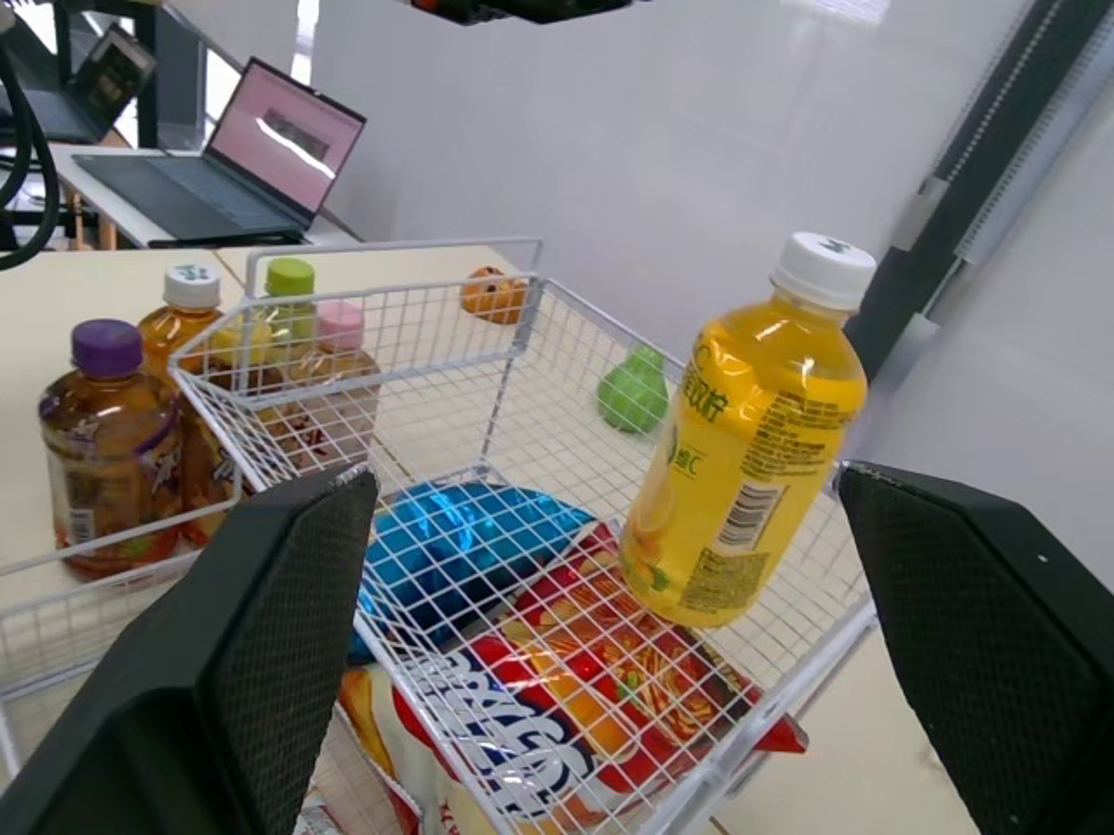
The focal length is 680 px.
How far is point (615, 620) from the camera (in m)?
0.329
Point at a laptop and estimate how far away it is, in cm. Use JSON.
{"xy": [268, 166], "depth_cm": 111.9}
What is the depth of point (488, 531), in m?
0.367
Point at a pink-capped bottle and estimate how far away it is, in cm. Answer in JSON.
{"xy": [342, 326], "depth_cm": 38.6}
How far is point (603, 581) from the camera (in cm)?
35.9
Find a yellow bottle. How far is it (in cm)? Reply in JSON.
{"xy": [768, 400], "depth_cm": 21.8}
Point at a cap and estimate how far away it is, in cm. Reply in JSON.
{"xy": [825, 270], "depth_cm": 20.7}
